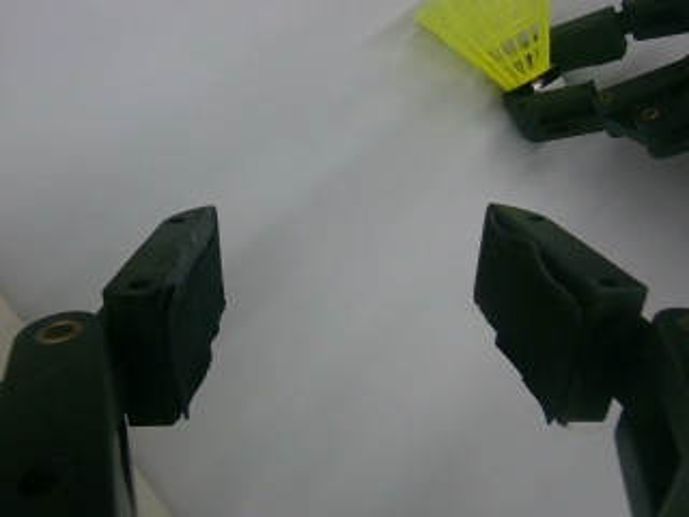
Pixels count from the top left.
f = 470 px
Looking through the camera, point (634,48) is about 0.27m away.
Looking through the camera, point (453,110) is about 0.24m away.
Looking through the camera, point (31,145) is about 0.20m away.
